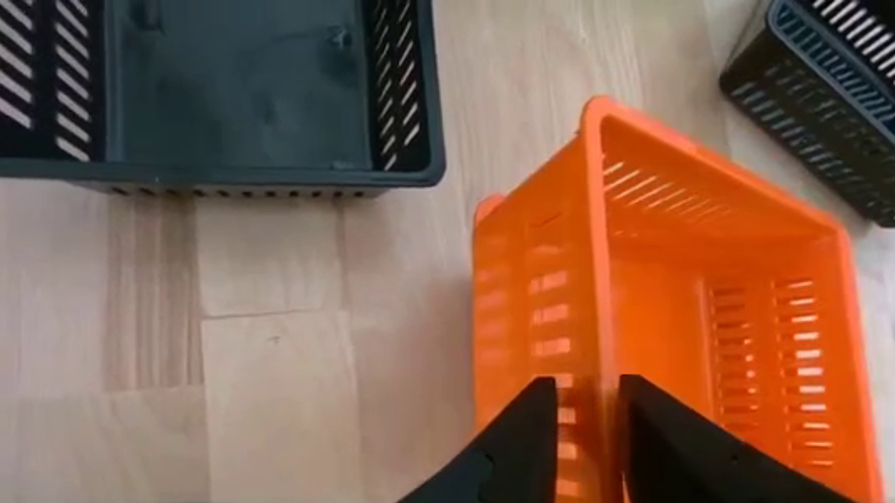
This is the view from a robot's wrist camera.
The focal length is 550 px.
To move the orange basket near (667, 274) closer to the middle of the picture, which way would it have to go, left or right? left
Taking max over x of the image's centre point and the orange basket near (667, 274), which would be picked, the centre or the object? the object
